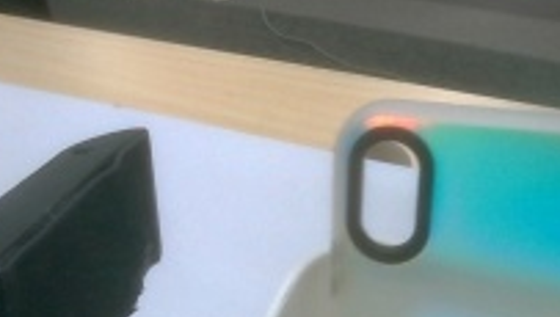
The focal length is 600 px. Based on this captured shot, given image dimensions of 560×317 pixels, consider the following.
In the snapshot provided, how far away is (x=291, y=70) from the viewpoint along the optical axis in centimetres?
42.1

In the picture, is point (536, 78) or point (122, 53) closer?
point (122, 53)

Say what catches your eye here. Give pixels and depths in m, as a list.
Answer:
- phone case [506, 202]: 0.128 m

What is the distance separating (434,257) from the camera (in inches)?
5.43

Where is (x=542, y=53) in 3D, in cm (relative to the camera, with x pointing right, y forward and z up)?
(68.5, 147.3, 27.3)

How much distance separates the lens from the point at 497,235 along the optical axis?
0.132 metres

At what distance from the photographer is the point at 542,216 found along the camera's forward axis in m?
0.128

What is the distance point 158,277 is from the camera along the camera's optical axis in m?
0.281

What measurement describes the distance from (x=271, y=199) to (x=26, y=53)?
10.23 inches

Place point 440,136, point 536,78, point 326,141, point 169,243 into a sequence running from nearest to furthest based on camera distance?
point 440,136 < point 169,243 < point 326,141 < point 536,78

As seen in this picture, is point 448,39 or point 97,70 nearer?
point 97,70

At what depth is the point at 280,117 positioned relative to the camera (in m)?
0.383

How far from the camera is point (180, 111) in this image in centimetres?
39.7

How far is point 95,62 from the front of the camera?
451 millimetres

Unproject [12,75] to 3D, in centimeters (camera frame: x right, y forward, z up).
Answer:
(-18.4, 44.5, 5.9)

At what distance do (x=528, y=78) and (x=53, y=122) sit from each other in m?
1.282

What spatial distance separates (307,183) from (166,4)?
1594mm

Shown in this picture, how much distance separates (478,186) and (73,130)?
287mm
